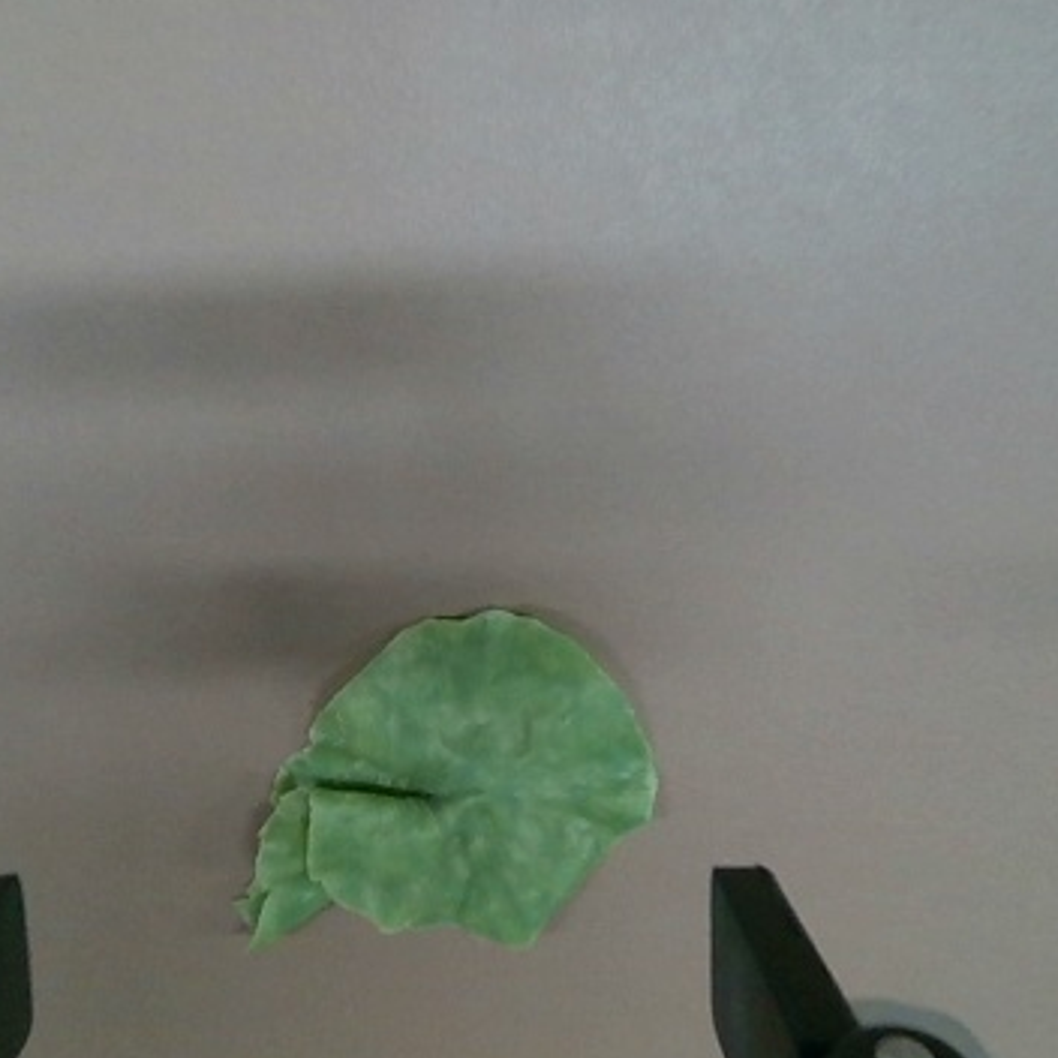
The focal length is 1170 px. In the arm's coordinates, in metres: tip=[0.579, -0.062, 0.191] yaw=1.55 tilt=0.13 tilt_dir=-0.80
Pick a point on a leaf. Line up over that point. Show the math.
Leaf: pixel (479, 767)
Where the gripper would land: (465, 526)
Offset right in the image ≈ 0.005 m
Offset up in the image ≈ -0.078 m
Image right, in the arm's axes = (cos(yaw), sin(yaw)) = (cos(1.55), sin(1.55)) = (0.021, 1.000)
Image up, in the arm's axes = (-sin(yaw), cos(yaw)) = (-1.000, 0.021)
Move = offset right × image right + offset up × image up = 0.005 × (0.021, 1.000) + (-0.078) × (-1.000, 0.021) = (0.078, 0.003) m
Target = tip + move = (0.579, -0.062) + (0.078, 0.003) = (0.657, -0.059) m
Distance to move = √(0.078² + 0.003²) = 0.078 m
Already lined up (within 0.02 m)? 0.078 ≥ 0.02, so no
